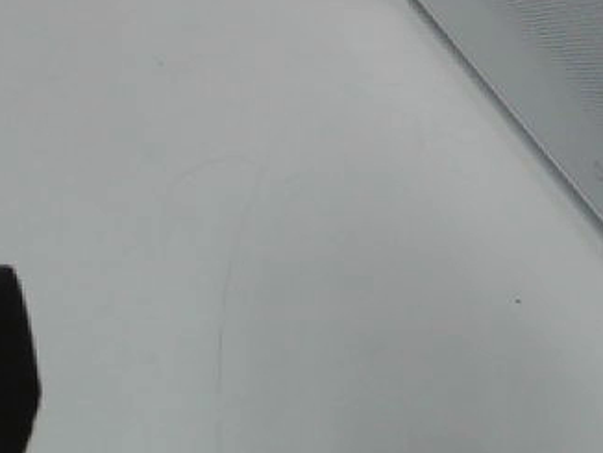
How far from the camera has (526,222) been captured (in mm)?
441

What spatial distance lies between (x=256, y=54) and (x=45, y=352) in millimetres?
197

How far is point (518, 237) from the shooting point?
0.437 meters

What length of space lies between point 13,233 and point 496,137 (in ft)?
0.797

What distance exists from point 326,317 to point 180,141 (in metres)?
0.126

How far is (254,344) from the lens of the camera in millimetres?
408

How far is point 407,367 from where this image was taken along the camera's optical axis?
1.316ft

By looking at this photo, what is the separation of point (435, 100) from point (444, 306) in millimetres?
125

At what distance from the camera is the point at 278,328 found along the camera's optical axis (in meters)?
0.413

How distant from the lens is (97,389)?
399mm

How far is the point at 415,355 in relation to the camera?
1.325 ft

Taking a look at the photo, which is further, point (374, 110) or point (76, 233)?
point (374, 110)

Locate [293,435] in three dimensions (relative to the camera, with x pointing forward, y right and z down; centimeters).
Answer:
(38.5, -0.3, 8.4)

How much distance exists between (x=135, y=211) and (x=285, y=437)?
0.134 meters

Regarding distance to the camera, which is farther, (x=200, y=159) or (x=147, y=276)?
(x=200, y=159)

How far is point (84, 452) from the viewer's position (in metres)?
0.384

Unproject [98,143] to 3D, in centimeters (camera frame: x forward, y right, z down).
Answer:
(47.3, -10.3, -4.3)

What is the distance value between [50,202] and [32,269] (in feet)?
0.122

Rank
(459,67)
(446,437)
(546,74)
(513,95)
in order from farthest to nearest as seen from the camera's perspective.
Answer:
(459,67)
(513,95)
(546,74)
(446,437)

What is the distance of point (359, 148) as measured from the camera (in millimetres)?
468

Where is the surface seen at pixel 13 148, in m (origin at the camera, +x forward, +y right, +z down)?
(0.472, -0.144, -0.040)

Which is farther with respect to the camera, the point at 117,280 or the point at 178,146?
the point at 178,146

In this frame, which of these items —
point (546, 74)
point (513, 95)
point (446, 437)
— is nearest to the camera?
point (446, 437)
